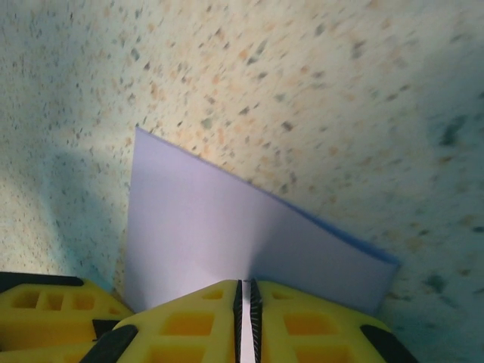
Query: does the gripper need to shift right to line up with the paper located at (x=204, y=228)
Yes or no?
Result: No
Query: If I'm looking through this camera, how far away is the paper located at (x=204, y=228)? Roughly is fine.
Result: 10 centimetres
